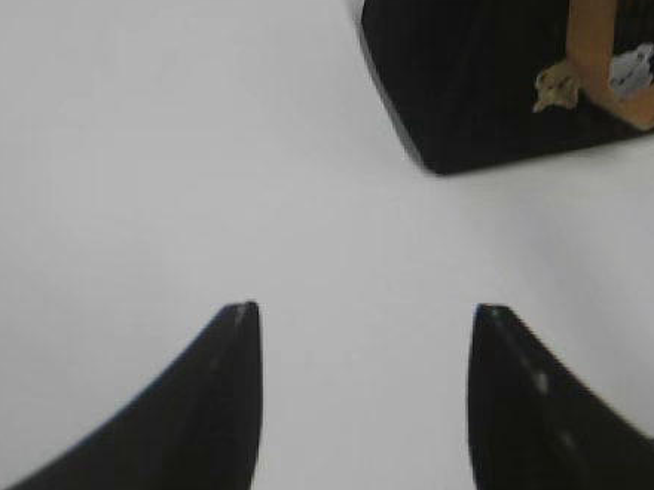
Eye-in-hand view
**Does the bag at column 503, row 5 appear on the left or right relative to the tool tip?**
Right.

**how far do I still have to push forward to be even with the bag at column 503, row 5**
Approximately 194 millimeters.

